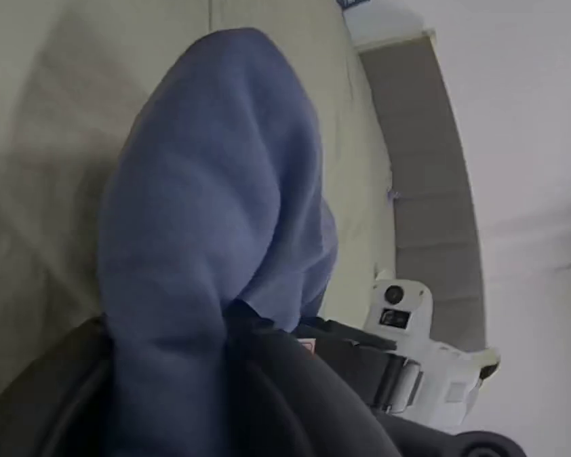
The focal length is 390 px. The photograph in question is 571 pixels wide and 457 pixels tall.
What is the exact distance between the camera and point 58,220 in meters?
0.103

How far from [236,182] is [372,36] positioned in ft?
5.227

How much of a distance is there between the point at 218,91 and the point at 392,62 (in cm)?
146.7

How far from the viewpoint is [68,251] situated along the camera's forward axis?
0.107 metres

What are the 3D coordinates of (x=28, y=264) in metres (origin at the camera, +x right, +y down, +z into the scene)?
(-0.071, 0.013, 0.092)

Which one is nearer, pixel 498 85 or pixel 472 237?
pixel 472 237

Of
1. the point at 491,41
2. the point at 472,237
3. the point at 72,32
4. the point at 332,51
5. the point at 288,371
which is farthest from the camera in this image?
the point at 491,41

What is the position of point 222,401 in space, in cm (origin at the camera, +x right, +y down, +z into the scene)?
(-1.2, 4.1, 8.5)

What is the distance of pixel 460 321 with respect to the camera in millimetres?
1079

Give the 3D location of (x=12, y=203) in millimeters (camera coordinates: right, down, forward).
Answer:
(-74, -4, 87)

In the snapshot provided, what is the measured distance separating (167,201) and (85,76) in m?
0.067

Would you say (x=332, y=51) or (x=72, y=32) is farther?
(x=332, y=51)

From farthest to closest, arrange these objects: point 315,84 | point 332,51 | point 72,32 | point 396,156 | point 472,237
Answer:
point 396,156, point 472,237, point 332,51, point 315,84, point 72,32

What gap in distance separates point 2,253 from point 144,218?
0.044 meters

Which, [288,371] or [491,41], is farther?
[491,41]

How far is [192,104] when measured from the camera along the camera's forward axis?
0.281 feet

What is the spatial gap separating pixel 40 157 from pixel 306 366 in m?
0.092

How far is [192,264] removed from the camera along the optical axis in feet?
0.285

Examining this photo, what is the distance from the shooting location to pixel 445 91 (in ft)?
4.186

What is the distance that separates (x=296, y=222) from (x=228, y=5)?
0.191 metres

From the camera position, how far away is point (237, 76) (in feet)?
0.293

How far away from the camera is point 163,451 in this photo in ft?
0.247

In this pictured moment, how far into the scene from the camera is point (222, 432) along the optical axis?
8.2 cm
